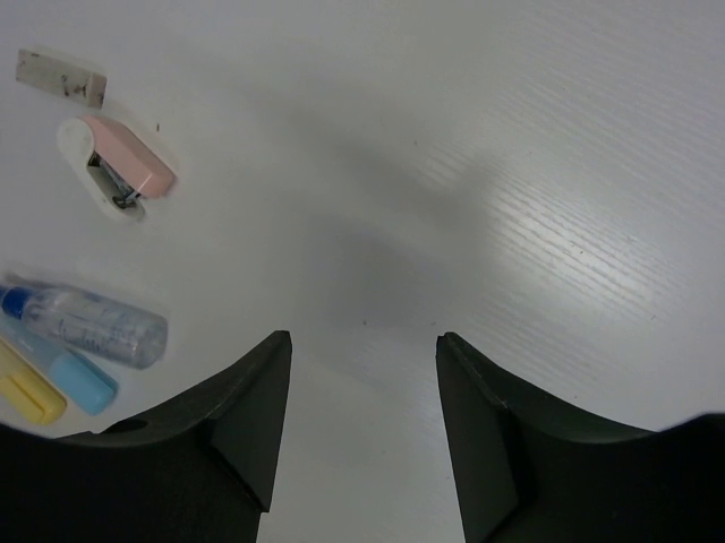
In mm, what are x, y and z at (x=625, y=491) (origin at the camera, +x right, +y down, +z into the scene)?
(27, 23, 47)

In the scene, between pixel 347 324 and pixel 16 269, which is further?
pixel 16 269

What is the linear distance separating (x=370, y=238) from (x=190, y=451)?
20.2 cm

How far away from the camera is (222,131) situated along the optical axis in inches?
10.50

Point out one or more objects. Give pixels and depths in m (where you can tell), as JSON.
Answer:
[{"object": "yellow marker", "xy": [25, 396], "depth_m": 0.318}, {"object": "light blue marker", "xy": [70, 381], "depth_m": 0.304}, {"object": "pink stapler", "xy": [119, 167], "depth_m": 0.257}, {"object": "clear blue-capped tube", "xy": [96, 322]}, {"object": "grey eraser", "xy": [62, 70], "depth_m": 0.276}]

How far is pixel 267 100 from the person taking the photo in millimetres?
258

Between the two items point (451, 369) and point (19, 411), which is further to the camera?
point (19, 411)

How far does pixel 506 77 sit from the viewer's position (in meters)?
0.230

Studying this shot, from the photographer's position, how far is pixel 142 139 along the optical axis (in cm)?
27.8

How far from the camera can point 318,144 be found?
0.256 meters

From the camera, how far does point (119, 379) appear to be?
0.312 metres

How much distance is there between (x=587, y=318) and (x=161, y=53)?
0.959 feet

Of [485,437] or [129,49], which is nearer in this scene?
[485,437]

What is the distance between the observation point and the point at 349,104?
0.249 meters

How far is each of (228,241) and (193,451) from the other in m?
0.227

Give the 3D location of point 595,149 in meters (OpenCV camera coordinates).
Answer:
(0.115, -0.065, 0.227)

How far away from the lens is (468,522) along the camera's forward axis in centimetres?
10.5

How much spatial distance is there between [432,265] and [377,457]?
0.421 feet
